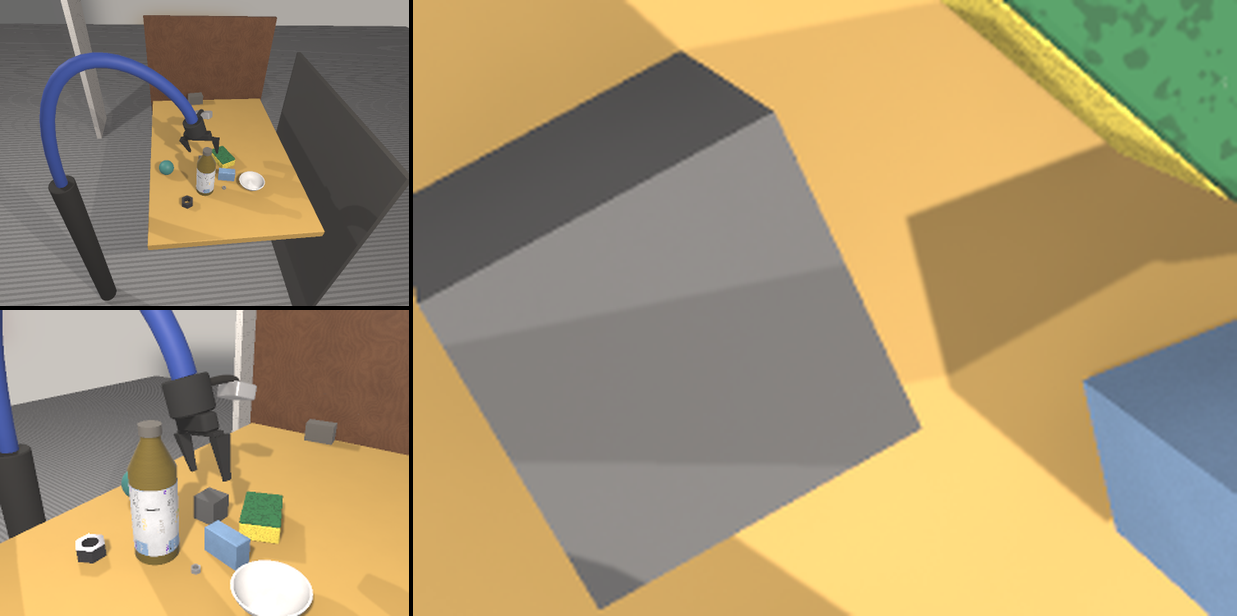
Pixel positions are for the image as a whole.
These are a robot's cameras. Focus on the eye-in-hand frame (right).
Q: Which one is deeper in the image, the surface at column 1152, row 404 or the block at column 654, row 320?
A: The surface at column 1152, row 404.
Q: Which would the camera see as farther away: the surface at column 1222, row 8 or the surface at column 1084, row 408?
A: The surface at column 1084, row 408.
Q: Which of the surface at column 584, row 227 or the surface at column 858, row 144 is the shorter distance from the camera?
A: The surface at column 584, row 227.
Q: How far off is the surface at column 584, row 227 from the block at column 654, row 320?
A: About 1.3 cm.
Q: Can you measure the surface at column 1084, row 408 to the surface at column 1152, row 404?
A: About 1.6 cm.
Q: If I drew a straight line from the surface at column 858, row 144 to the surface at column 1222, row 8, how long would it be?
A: About 5.1 cm.
